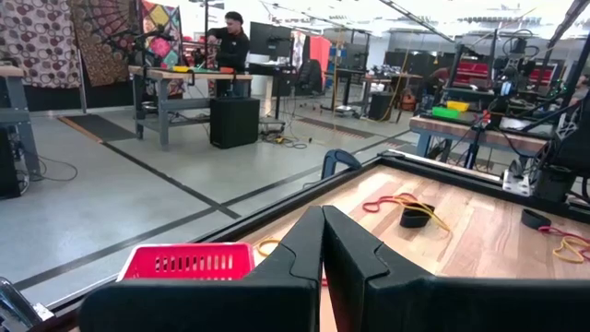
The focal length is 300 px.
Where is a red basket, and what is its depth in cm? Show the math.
Location: (199, 261)
Edges: (126, 262), (252, 261)
Apparent size = sqrt((252 - 126)^2 + (262 - 261)^2) = 126 px
Actual size ≈ 11.1 cm
Distance from the camera = focal length * actual size / apparent size = 300 * 11.1 / 126 = 26.4 cm
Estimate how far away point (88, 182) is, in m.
2.456
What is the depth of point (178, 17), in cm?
336.5
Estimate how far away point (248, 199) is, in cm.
248.1
